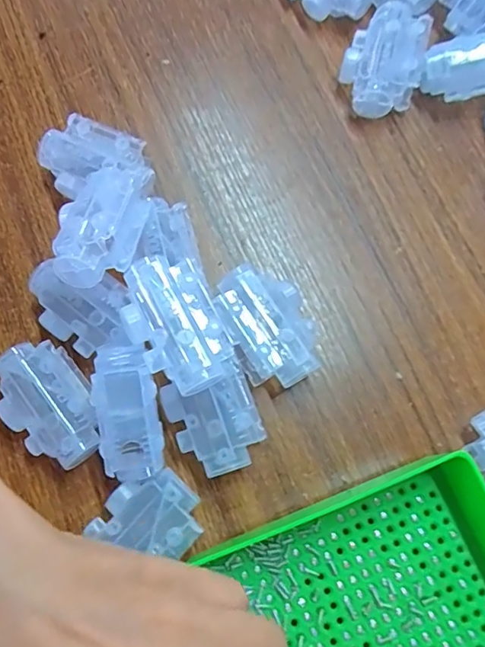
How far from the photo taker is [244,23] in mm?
355

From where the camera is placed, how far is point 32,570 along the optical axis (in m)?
0.153

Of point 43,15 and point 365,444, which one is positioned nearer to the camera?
point 365,444

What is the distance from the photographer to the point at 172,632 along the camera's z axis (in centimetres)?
15.8

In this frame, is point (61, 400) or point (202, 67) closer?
point (61, 400)

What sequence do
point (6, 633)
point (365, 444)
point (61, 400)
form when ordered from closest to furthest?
point (6, 633)
point (61, 400)
point (365, 444)

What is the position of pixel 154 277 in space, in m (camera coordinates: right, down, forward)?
(-0.045, -0.023, 0.246)

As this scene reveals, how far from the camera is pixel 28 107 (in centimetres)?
31.9

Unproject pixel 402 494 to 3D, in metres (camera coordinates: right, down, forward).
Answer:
(0.081, 0.089, 0.275)

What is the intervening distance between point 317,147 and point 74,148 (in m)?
0.155

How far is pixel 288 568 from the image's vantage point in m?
0.256

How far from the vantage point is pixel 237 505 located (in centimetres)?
27.5

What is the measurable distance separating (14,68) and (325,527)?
0.345 m

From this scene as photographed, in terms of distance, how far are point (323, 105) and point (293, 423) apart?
0.686ft

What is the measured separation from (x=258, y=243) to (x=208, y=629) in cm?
21.3

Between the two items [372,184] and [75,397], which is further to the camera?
[372,184]

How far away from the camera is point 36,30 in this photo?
335 mm

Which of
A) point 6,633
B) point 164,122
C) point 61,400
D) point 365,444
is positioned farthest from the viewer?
point 164,122

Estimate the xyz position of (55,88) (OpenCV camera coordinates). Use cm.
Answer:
(-12.6, -15.7, 32.7)

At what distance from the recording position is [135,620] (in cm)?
15.6

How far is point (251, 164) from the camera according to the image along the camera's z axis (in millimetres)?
328

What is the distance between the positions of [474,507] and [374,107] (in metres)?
0.237

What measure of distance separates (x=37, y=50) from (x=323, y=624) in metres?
0.387
